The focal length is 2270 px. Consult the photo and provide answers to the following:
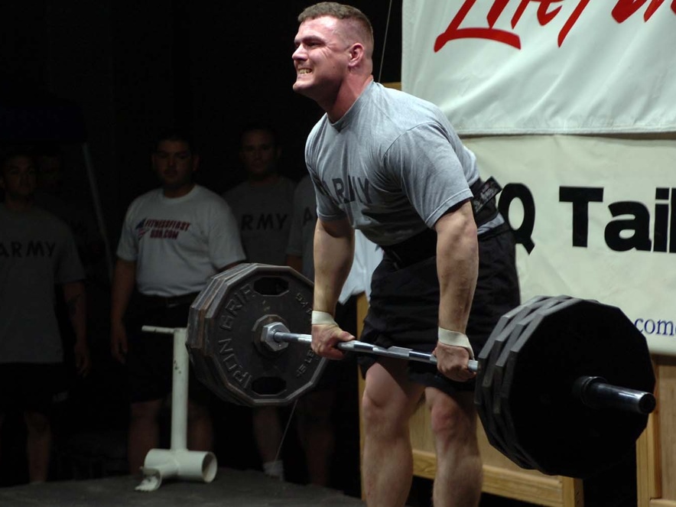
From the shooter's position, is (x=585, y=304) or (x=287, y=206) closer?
(x=585, y=304)

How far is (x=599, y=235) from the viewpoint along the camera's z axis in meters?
6.10

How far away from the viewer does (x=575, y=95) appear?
616 cm

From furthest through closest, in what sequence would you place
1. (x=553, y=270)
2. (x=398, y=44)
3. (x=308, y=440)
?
(x=398, y=44), (x=308, y=440), (x=553, y=270)

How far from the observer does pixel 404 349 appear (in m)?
5.01

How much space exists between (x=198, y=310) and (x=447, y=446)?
1.08 m

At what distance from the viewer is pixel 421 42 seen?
23.2ft

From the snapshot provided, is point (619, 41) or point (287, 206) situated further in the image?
point (287, 206)

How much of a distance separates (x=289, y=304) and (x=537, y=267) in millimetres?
749

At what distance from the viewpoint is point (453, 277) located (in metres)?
4.77

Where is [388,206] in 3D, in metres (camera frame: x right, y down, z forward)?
(0.11, -0.11, 5.09)

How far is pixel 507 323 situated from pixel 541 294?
180cm

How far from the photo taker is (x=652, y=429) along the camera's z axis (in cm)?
601

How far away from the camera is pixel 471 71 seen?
675 cm

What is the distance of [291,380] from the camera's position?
6.13 m

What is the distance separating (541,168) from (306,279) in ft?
2.46

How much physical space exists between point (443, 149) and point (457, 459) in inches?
28.1

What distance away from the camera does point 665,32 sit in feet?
18.8

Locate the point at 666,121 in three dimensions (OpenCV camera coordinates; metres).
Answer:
(0.83, -0.33, 5.77)

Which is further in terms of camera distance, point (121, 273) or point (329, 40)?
point (121, 273)

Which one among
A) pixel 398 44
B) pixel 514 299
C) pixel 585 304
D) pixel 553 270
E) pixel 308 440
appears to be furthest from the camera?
pixel 398 44

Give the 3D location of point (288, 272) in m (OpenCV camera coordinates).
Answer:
(-0.13, 0.05, 6.14)

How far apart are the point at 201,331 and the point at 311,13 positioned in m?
1.02
